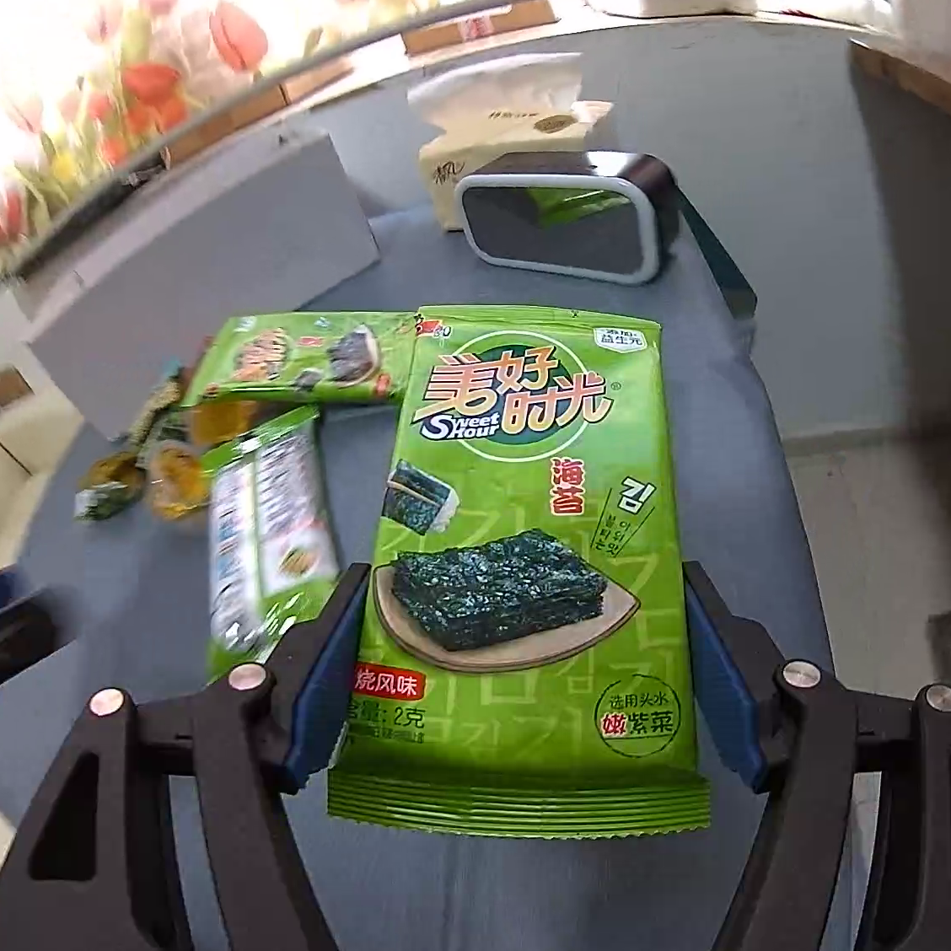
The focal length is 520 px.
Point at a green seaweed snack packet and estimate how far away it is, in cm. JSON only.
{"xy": [522, 697], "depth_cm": 9.3}
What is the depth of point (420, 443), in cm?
13.2
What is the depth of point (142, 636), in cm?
22.2
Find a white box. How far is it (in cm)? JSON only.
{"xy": [260, 226], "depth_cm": 33.0}
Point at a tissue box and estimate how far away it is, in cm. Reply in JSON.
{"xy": [470, 146], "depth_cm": 33.7}
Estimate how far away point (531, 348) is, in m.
0.149
